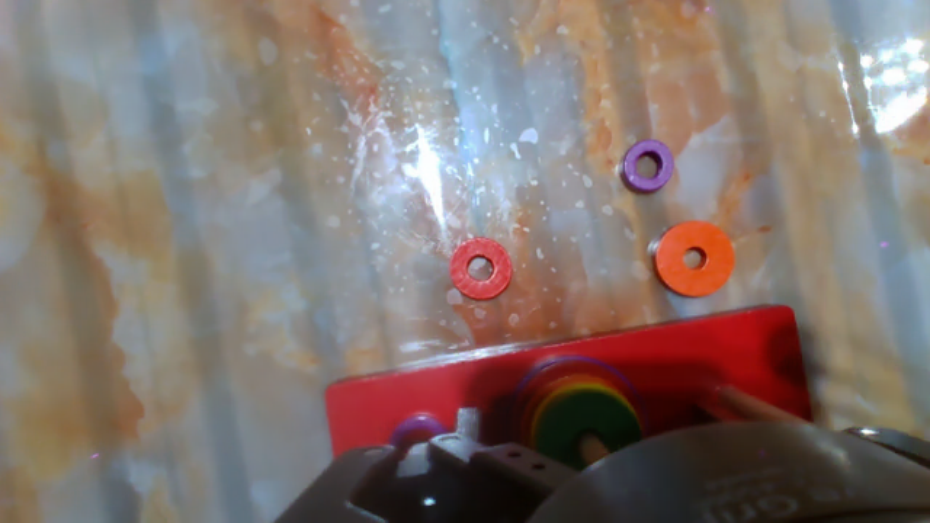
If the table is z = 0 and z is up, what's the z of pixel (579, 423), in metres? about 0.048 m
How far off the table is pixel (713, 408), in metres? about 0.016 m
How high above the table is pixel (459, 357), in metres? about 0.000 m
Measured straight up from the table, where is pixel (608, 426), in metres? about 0.048 m
